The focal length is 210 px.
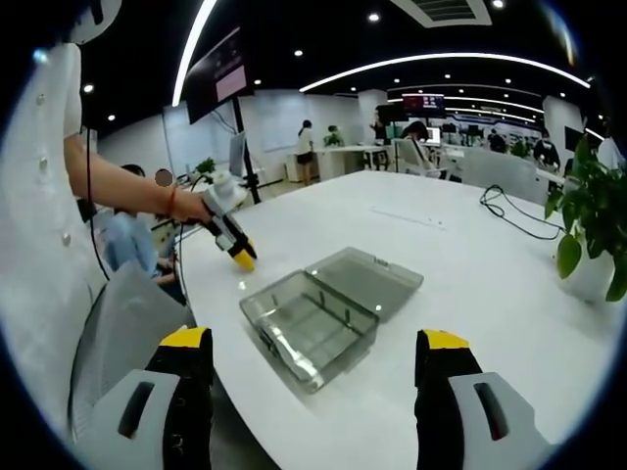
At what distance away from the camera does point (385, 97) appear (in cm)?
492.7

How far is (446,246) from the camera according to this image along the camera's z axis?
1.303 feet

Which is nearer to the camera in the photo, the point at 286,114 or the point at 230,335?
the point at 230,335

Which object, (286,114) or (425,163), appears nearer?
(425,163)

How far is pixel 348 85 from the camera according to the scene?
15.784 ft

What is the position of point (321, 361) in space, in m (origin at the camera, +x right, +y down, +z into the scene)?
(0.010, 0.150, 0.221)

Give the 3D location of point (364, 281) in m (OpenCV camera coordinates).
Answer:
(0.081, 0.067, 0.316)

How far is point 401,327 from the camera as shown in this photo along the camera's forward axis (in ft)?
0.812

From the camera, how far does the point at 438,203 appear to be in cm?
63.2

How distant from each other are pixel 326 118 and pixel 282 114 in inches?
54.84

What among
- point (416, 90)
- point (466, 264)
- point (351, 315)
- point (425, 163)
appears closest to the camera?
point (351, 315)

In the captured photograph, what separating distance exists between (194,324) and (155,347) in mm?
131

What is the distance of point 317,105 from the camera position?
5.184m

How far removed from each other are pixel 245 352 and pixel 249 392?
0.208ft

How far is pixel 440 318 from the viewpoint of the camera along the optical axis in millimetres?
241

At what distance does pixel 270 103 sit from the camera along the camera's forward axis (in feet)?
14.859

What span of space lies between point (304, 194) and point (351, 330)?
0.758 meters

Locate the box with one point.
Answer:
(312, 328)
